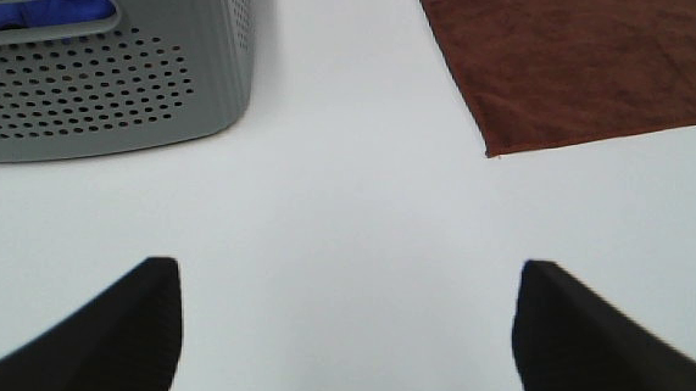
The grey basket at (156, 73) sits 0.325 m from the gripper's fingertips.
